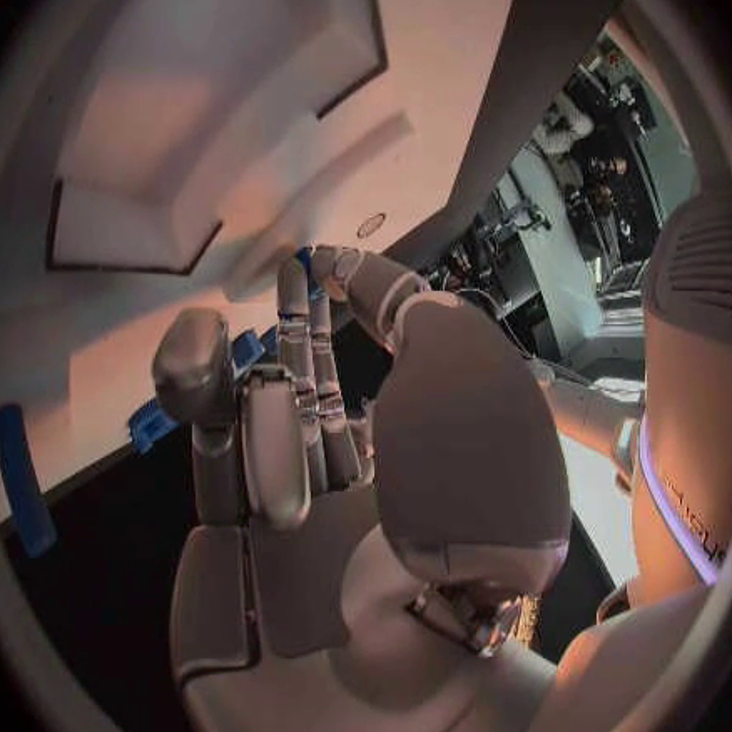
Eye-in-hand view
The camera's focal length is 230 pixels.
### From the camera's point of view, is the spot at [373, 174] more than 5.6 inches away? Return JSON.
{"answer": false}

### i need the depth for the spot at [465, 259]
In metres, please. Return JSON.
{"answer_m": 0.576}

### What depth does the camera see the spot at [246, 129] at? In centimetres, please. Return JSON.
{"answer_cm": 3.2}

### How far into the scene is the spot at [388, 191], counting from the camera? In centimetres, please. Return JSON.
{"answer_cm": 11.6}

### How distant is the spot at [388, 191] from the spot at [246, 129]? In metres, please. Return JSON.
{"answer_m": 0.101}

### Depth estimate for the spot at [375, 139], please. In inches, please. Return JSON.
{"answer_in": 2.9}

